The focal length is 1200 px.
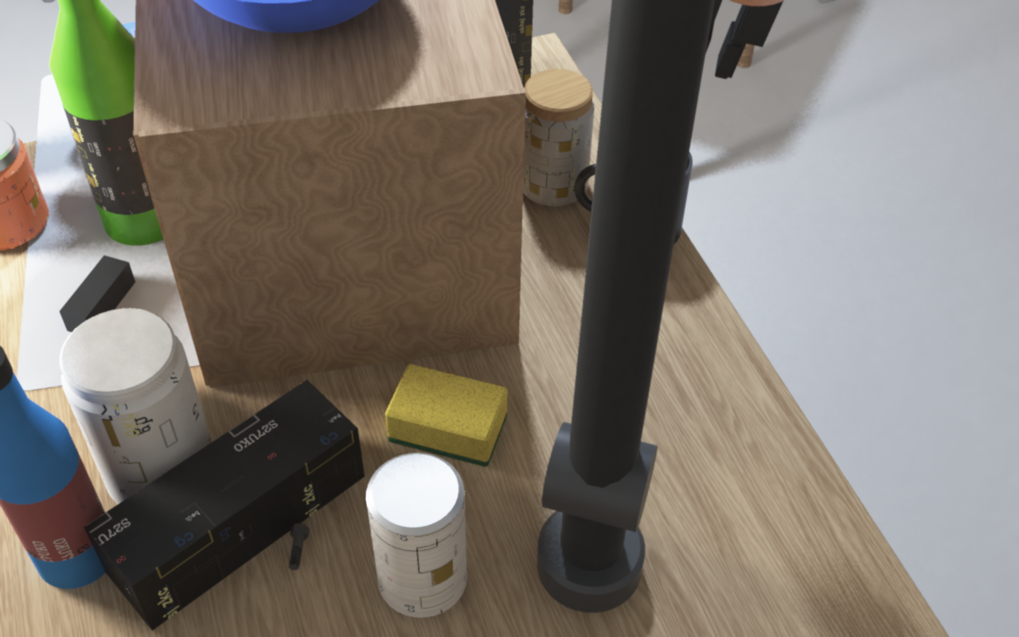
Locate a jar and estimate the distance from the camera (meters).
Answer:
[556, 134], 1.092 meters

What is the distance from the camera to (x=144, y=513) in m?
0.854

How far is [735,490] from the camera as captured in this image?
3.124ft

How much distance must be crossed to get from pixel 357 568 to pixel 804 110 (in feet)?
5.190

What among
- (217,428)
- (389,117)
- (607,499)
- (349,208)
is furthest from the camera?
(217,428)

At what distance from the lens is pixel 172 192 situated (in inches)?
33.41

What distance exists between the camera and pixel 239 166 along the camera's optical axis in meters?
0.843

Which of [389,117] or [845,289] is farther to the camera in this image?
[845,289]

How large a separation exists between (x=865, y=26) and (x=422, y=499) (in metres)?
1.908

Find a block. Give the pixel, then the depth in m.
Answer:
(98,292), 1.048 m

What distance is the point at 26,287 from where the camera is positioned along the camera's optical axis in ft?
3.564

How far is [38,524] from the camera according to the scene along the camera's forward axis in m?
0.821

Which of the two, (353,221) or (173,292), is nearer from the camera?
(353,221)

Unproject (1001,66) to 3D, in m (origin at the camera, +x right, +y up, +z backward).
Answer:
(0.951, 0.487, -2.316)

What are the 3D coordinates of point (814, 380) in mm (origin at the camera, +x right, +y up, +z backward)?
(458, -93, -1797)

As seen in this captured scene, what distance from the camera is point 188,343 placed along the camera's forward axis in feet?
3.429

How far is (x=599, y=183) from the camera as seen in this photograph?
2.019ft

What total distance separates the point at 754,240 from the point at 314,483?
1245mm

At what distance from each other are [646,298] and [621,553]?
11.07 inches
